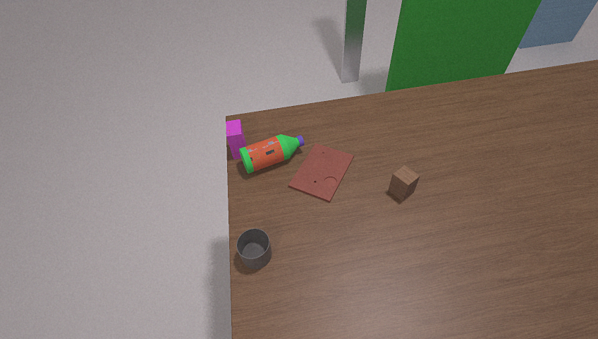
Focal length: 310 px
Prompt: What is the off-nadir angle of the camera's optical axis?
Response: Approximately 41°

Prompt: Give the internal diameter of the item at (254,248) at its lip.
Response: Approximately 7 cm

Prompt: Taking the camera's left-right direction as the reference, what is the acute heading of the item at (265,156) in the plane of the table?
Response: Approximately 25°

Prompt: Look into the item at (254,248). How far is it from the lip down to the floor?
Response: Approximately 5 cm

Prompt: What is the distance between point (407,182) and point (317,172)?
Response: Approximately 23 cm

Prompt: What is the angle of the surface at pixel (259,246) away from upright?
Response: Approximately 90°

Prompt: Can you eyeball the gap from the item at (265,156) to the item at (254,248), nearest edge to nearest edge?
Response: Approximately 18 cm

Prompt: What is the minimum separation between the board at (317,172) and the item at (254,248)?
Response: Approximately 16 cm

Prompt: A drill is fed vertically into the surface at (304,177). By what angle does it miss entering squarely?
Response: Approximately 0°

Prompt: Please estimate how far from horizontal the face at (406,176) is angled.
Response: Approximately 0°

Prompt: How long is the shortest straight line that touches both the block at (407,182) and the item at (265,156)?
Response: Approximately 25 cm

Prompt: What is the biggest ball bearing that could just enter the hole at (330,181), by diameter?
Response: Approximately 3 cm

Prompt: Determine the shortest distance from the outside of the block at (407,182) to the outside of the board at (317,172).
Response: Approximately 12 cm

